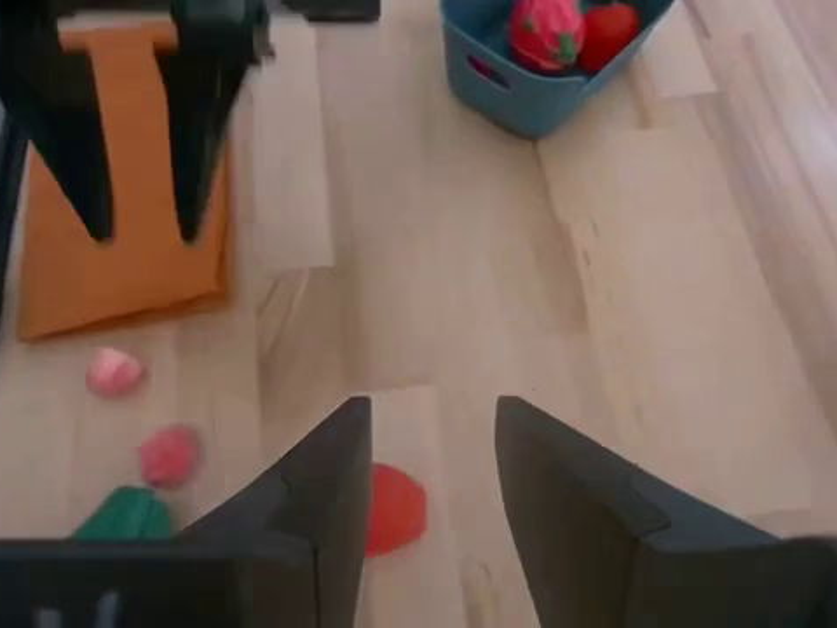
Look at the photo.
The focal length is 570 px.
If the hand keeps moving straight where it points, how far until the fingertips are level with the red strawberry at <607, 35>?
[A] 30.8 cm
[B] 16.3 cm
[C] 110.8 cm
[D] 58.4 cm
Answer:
[A] 30.8 cm
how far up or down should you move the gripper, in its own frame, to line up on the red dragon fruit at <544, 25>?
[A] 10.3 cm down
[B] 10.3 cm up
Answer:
[B] 10.3 cm up
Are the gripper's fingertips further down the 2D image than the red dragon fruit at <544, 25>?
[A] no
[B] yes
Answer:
[B] yes
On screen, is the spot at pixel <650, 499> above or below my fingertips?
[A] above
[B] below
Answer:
[B] below
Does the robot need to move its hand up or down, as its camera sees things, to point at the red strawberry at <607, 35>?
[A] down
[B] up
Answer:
[B] up
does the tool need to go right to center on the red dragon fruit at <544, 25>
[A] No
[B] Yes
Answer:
[B] Yes
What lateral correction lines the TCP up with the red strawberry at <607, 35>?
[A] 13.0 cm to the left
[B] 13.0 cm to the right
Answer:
[B] 13.0 cm to the right
